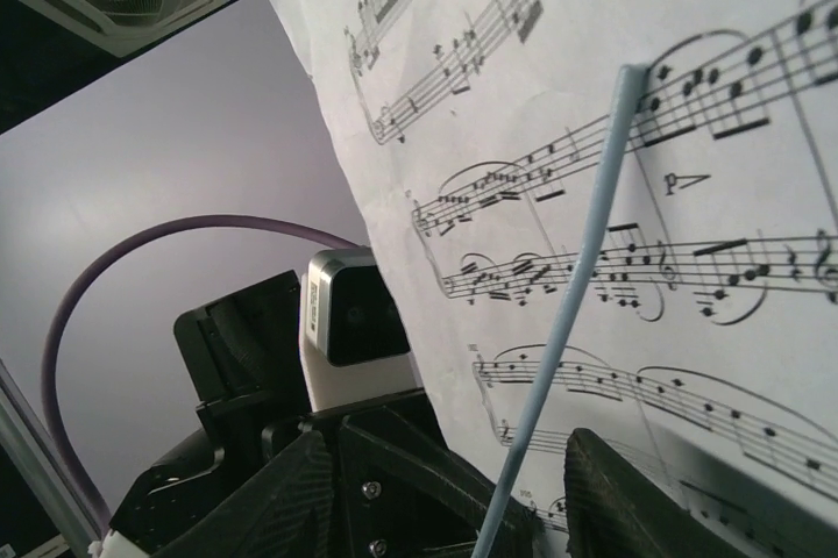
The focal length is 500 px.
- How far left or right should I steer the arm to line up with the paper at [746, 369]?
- right by 4 centimetres
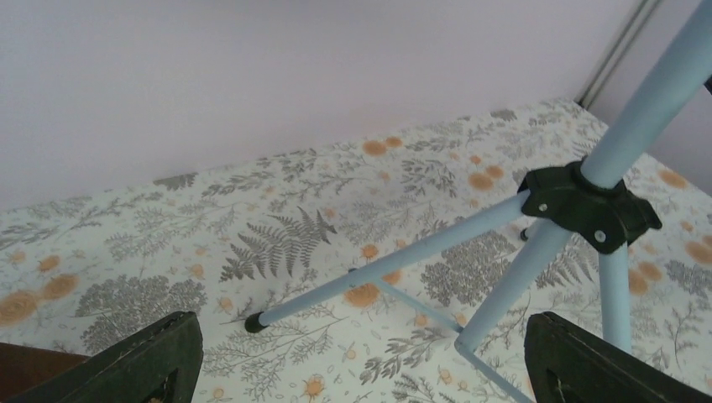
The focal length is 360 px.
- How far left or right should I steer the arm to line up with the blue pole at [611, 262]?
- right by 14 centimetres
